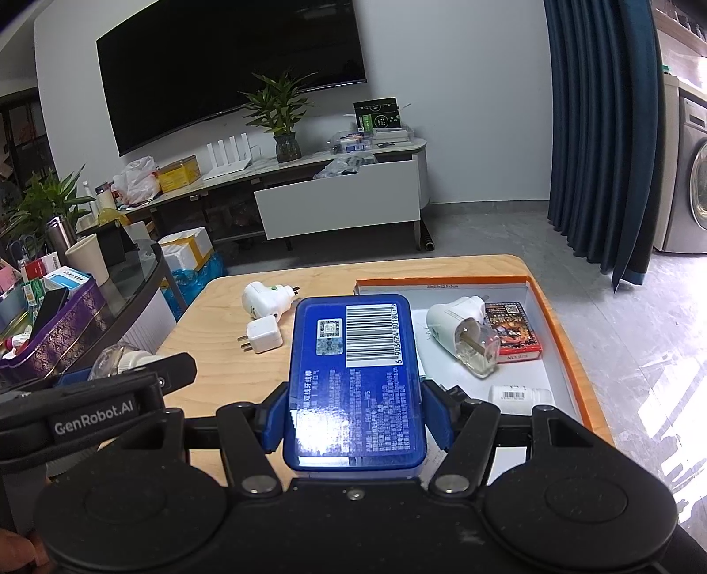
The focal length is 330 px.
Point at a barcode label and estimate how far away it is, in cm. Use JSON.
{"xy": [522, 395], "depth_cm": 25.8}
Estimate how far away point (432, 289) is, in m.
0.409
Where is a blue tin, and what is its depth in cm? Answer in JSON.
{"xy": [354, 380], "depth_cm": 12.5}
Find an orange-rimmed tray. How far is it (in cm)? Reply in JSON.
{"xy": [554, 337], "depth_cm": 29.4}
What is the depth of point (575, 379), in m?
0.241
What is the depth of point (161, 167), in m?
1.464
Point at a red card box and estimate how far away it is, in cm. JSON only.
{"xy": [513, 331], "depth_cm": 34.0}
